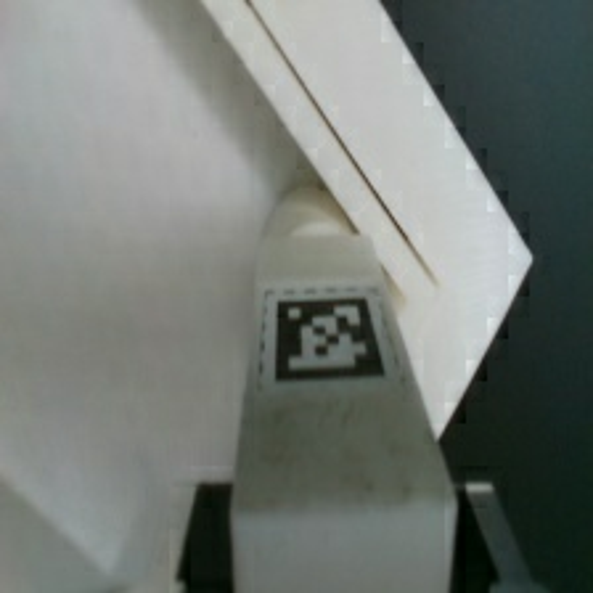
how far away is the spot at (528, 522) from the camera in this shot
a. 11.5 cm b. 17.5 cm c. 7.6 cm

b.

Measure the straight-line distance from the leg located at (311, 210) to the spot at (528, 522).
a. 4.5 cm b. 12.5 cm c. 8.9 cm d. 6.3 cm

b.

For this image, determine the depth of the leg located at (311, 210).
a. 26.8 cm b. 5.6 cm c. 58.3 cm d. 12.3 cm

d.

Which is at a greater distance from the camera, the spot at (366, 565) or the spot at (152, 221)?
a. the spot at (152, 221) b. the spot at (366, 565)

a.

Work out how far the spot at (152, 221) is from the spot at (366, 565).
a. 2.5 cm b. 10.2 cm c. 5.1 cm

b.

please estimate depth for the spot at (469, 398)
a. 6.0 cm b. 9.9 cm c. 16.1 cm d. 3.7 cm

c.

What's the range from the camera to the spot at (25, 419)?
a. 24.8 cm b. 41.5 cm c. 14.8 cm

c.

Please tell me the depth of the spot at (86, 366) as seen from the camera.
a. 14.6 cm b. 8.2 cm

a.

